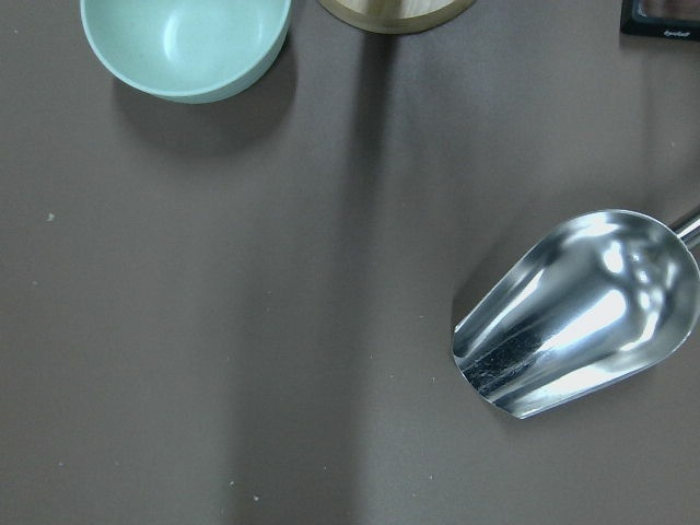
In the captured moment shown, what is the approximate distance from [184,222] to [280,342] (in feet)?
0.357

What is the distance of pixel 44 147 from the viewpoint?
0.369 meters

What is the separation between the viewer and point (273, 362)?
1.131 ft

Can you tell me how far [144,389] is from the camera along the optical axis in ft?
1.149

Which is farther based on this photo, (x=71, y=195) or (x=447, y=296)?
(x=71, y=195)

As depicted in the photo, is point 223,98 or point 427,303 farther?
point 223,98

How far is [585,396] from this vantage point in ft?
1.071

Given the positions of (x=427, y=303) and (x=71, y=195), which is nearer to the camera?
(x=427, y=303)

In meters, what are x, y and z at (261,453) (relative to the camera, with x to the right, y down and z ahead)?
(-0.060, 0.130, 0.341)

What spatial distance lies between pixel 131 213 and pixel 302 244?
0.410 ft

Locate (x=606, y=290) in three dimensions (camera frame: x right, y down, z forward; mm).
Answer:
(156, 18, 310)

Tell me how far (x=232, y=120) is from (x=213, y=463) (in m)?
0.238

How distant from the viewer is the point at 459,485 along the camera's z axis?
0.329m

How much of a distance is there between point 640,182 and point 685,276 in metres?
0.075

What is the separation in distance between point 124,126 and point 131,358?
16.6 cm

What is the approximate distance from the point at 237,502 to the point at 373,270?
0.593ft

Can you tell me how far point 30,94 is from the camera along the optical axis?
0.374 metres

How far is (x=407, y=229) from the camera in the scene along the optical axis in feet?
1.129

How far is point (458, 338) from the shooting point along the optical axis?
0.325m

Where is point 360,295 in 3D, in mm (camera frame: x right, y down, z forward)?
(6, 24, 343)

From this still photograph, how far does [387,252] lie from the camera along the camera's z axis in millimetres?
344
